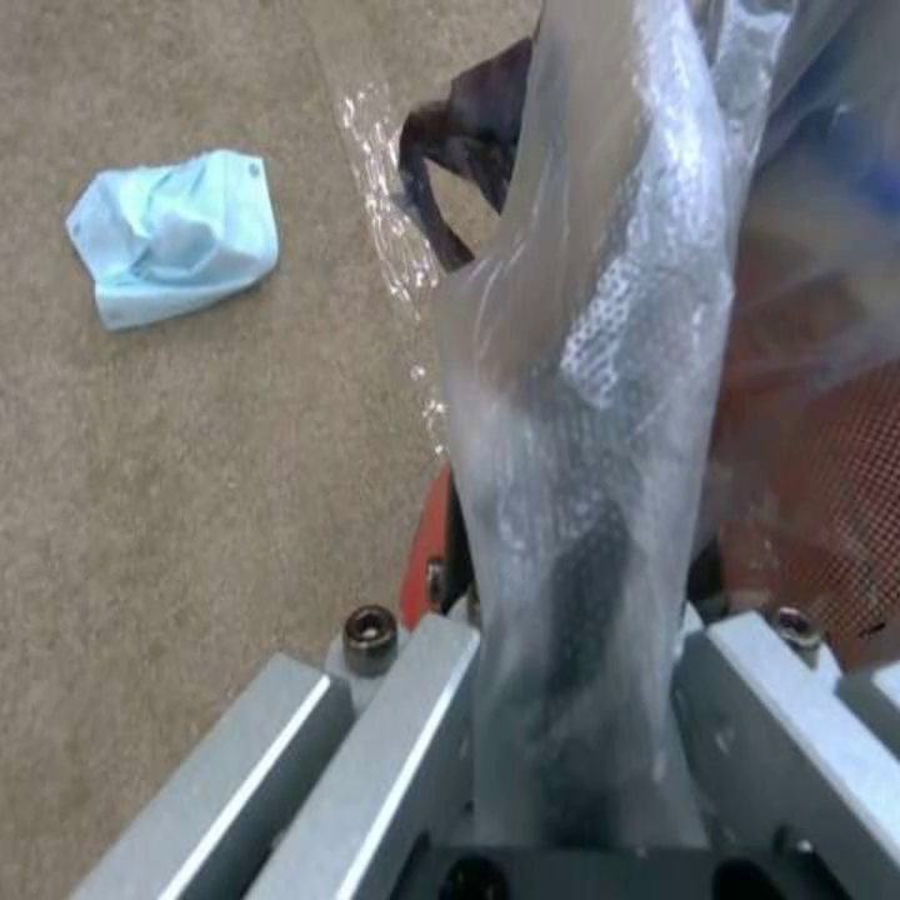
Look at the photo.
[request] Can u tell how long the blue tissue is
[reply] 4.8 inches
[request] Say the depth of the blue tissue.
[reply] 14.2 inches
